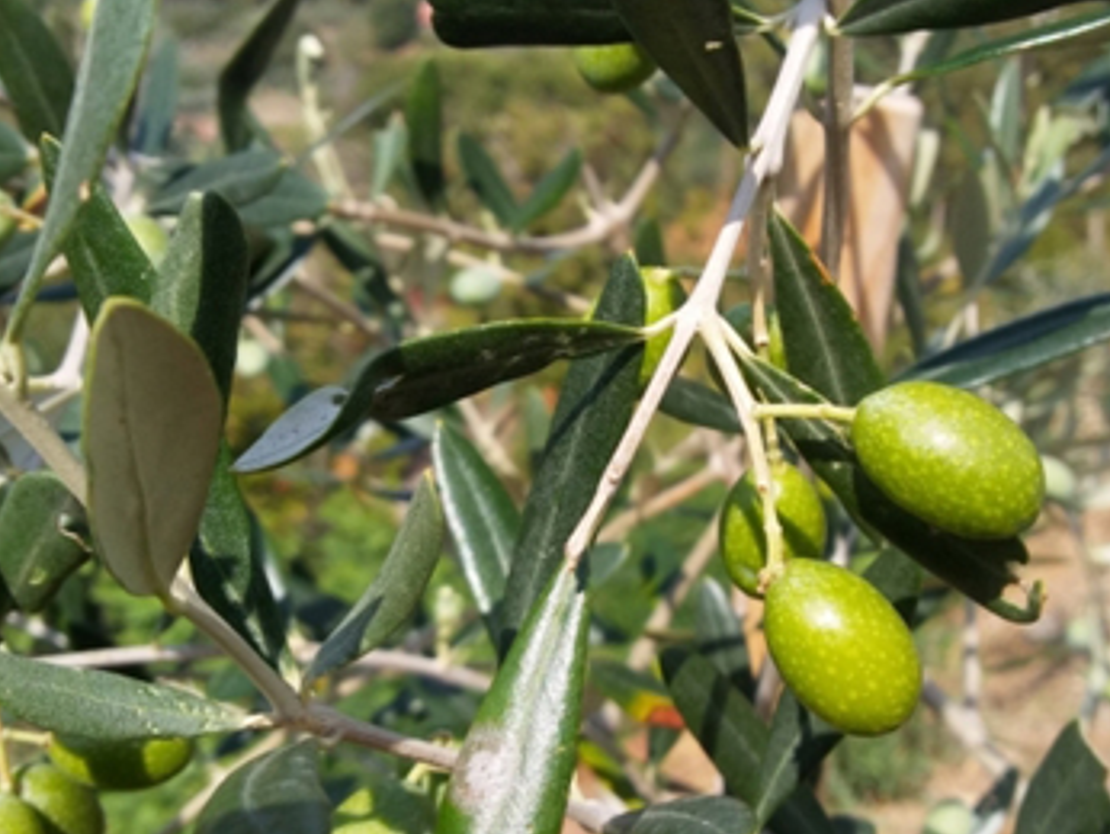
The breadth of the olive cluster @ (842, 604) is about 4 cm.
Measured from the camera, the olive cluster @ (842, 604) is 18 cm away.
The object referred to as the unripe olive @ (951, 460) is roughly 2 cm long.
In camera coordinates, the unripe olive @ (951, 460) has a depth of 17 cm.
